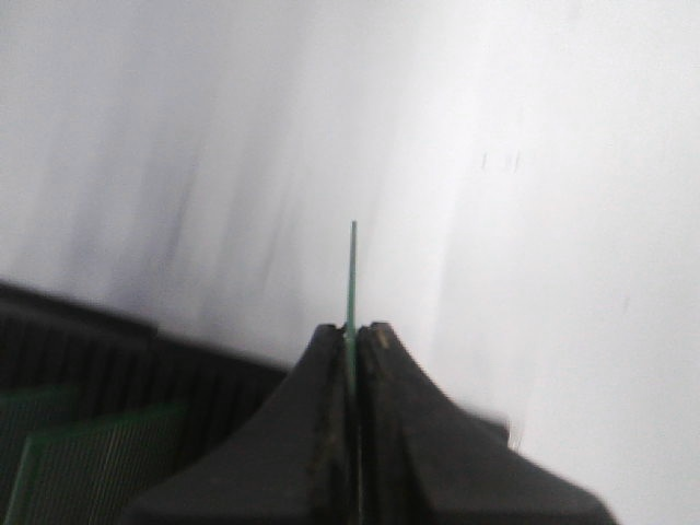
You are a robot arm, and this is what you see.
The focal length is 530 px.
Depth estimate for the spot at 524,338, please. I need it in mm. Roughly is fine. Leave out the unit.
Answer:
268
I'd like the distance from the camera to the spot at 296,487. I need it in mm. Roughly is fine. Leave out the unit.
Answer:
60
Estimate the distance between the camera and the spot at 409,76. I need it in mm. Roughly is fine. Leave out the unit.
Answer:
287
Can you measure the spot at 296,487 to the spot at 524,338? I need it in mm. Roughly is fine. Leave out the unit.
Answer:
228
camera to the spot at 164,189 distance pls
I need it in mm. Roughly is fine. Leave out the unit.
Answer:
280
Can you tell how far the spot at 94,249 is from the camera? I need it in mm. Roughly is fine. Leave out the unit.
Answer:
276
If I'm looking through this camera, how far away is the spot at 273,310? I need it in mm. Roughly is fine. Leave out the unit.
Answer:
271
